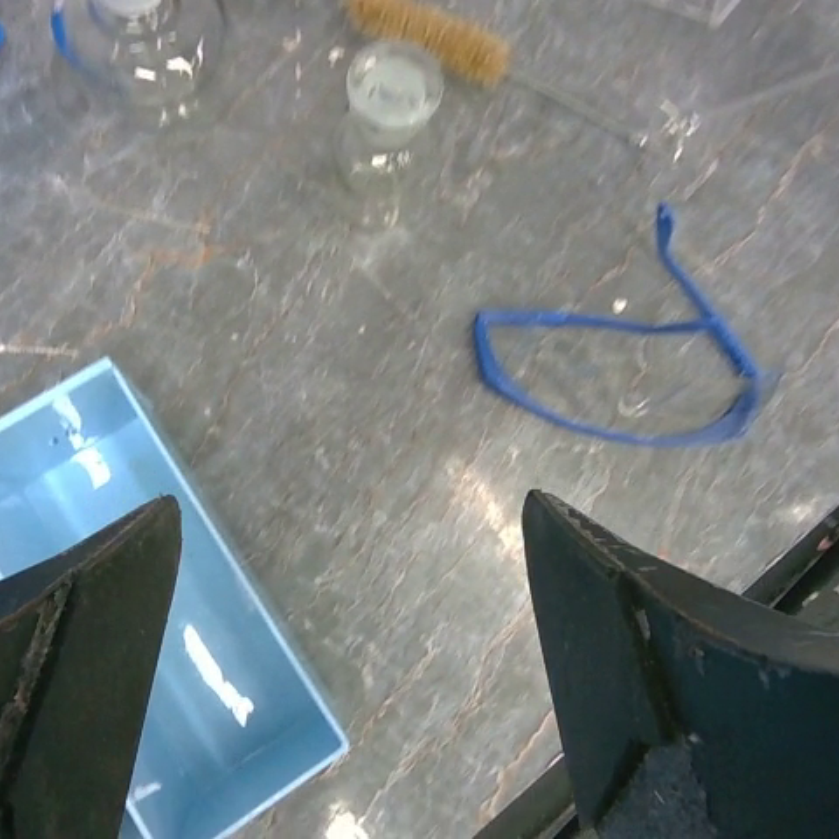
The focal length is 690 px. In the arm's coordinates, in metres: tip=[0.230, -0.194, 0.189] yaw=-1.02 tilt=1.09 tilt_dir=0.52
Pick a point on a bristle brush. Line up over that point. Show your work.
Bristle brush: at (476, 53)
Spot straight below the gripper: (331, 541)
Offset right in the image ≈ 0.074 m
Offset up in the image ≈ 0.250 m
Image right, in the arm's axes = (cos(yaw), sin(yaw)) = (cos(-1.02), sin(-1.02)) = (0.523, -0.852)
Image up, in the arm's axes = (-sin(yaw), cos(yaw)) = (0.852, 0.523)
Move = offset right × image right + offset up × image up = 0.074 × (0.523, -0.852) + 0.250 × (0.852, 0.523) = (0.252, 0.068) m
New position = tip + move = (0.230, -0.194) + (0.252, 0.068) = (0.482, -0.126) m
Length of the move = √(0.252² + 0.068²) = 0.261 m
Lined up before moving (within 0.02 m)? 0.261 ≥ 0.02, so no
